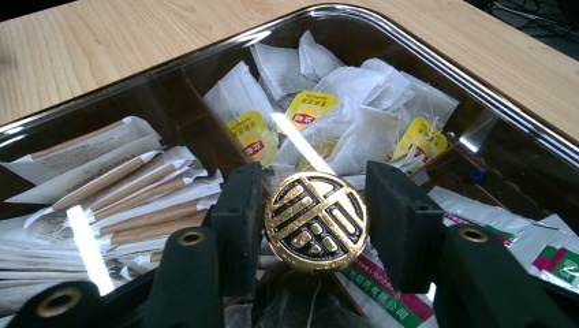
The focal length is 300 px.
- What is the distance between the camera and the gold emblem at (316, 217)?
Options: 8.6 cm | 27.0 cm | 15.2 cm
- 8.6 cm
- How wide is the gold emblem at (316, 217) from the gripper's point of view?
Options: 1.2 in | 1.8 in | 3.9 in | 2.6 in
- 1.2 in
